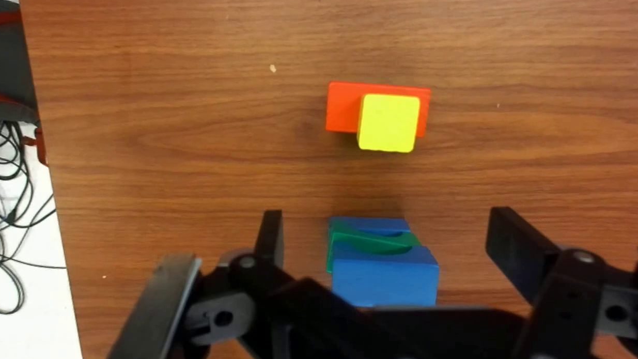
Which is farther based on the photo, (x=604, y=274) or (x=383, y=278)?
(x=383, y=278)

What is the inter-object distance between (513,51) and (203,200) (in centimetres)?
25.7

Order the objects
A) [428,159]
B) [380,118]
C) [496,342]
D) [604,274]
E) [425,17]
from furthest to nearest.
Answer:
1. [428,159]
2. [425,17]
3. [380,118]
4. [604,274]
5. [496,342]

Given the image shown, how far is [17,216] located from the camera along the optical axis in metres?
1.163

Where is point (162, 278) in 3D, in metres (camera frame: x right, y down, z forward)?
(-0.042, 0.027, 0.104)

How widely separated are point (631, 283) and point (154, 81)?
0.978 feet

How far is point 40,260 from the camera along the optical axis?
1.196m

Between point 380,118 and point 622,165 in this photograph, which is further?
point 622,165

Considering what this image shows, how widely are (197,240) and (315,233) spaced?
98 mm

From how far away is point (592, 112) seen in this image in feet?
0.887

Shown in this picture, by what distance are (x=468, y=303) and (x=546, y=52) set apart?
19.9 centimetres

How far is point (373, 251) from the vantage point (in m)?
0.240

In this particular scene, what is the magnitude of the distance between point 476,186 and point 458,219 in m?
0.029

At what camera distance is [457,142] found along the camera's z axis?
0.924 feet

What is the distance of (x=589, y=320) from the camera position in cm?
8.2

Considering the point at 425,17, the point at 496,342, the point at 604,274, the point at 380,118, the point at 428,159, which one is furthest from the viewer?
the point at 428,159

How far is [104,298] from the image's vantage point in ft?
1.098

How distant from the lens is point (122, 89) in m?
0.291

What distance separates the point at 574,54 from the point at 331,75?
6.69 inches

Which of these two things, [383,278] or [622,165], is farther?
[622,165]

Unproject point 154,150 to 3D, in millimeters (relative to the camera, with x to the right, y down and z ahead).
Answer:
(-129, -23, 300)

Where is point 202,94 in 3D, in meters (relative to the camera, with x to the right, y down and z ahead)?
(-0.088, -0.064, 0.287)

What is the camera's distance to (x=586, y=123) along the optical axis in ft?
0.893
